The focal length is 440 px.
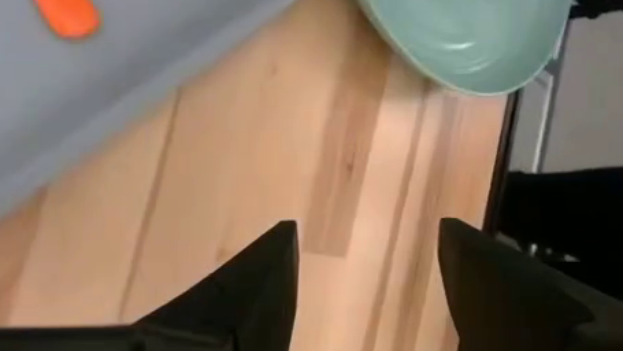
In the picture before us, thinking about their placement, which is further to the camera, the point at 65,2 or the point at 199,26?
the point at 199,26

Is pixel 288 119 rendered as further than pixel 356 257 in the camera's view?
No

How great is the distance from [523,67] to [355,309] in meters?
0.223

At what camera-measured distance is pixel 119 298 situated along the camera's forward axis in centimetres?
21.9

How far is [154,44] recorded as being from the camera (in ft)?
0.692

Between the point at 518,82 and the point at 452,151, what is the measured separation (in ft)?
0.233

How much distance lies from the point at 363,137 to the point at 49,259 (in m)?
0.188

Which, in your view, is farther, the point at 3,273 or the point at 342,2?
the point at 342,2

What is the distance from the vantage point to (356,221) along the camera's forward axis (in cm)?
29.7

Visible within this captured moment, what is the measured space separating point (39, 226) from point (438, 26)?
0.899 ft

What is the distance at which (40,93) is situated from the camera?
0.628 ft

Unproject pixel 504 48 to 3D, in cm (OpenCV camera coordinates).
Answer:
(15.3, -10.0, 34.1)

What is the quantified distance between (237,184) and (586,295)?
0.655ft

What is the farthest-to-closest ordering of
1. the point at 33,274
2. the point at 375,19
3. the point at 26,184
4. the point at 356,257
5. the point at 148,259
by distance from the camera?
1. the point at 356,257
2. the point at 375,19
3. the point at 148,259
4. the point at 33,274
5. the point at 26,184

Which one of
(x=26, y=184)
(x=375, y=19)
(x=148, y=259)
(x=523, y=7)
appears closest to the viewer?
(x=26, y=184)

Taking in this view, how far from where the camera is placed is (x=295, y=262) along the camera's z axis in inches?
3.81

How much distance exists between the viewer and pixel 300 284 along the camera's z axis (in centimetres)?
27.6

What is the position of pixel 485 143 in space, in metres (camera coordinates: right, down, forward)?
(0.147, -0.027, 0.367)

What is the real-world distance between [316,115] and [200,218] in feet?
0.303

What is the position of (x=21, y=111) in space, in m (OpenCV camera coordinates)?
(-0.122, -0.027, 0.188)

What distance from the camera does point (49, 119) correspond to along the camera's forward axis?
0.190 meters

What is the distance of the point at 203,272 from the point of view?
24.1 cm

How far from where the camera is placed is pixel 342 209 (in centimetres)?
29.0
